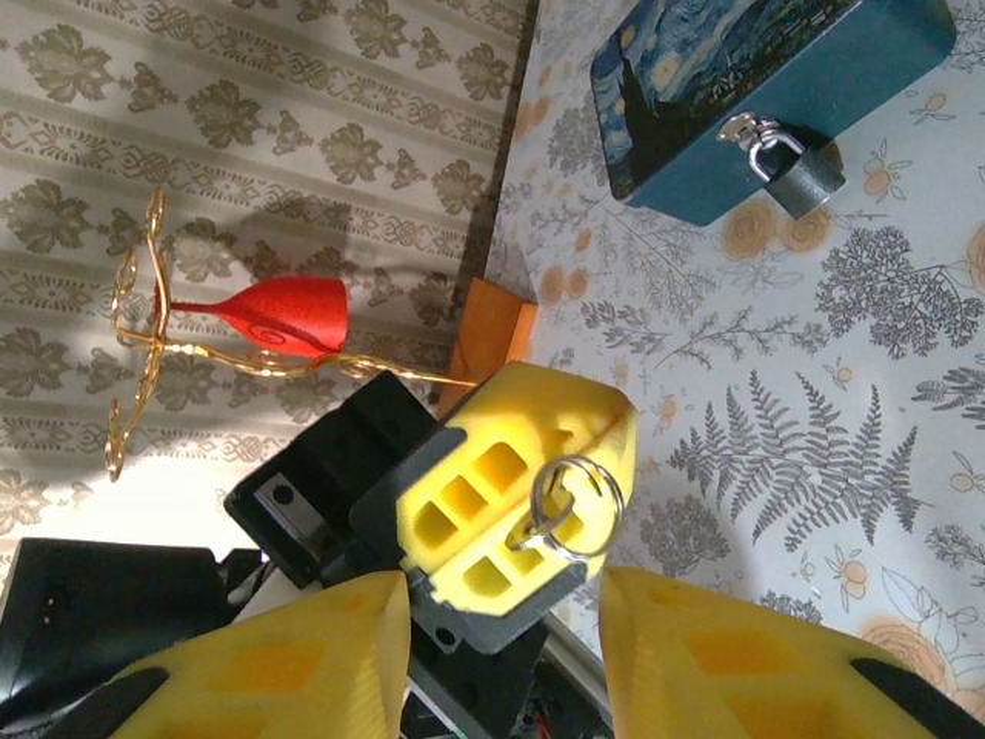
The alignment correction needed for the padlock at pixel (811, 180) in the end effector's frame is 17.3 cm right and 2.7 cm up.
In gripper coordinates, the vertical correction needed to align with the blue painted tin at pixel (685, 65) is 8.5 cm up.
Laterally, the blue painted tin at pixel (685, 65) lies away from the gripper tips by 11.0 cm right.
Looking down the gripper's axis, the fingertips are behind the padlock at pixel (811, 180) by 26.8 cm.
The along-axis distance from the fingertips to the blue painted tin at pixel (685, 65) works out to 31.5 cm.
